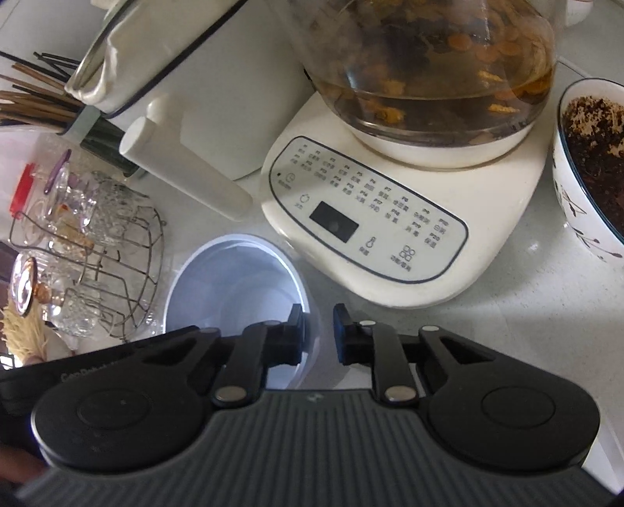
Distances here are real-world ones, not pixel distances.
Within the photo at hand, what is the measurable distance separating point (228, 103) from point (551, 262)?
243mm

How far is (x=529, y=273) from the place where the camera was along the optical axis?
0.143 m

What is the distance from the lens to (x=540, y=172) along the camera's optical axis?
130mm

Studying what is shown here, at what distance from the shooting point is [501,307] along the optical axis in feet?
0.477

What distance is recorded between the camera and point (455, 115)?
11.3 centimetres

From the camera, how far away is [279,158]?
0.203 metres

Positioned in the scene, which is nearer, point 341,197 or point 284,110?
point 341,197

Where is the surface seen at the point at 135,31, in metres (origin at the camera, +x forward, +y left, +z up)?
(0.102, 0.099, 0.114)

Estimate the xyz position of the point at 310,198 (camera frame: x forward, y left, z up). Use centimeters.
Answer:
(18.1, 0.3, 2.6)

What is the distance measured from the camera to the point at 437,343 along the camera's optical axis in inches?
3.03

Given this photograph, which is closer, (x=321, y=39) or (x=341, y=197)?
(x=321, y=39)

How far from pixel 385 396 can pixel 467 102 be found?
12.1 centimetres

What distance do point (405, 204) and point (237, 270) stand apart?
110 millimetres

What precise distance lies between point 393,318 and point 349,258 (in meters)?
0.051

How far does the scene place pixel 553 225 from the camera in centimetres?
14.3

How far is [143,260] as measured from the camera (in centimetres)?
28.1

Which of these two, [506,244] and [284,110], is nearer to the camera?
[506,244]
